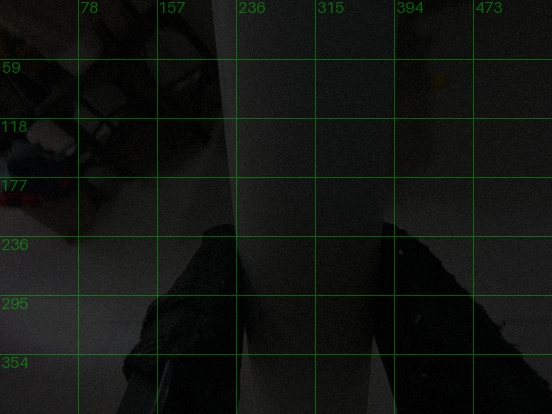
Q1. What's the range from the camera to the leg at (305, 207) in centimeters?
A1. 6.4 cm

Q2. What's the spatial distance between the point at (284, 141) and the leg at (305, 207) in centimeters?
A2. 1.2 cm

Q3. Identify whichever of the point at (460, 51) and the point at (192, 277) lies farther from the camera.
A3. the point at (460, 51)

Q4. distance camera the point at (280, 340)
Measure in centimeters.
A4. 7.8 cm

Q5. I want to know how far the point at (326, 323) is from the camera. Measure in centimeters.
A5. 7.4 cm

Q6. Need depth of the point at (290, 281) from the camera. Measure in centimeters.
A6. 7.0 cm

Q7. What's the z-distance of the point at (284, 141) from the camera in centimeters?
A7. 6.1 cm

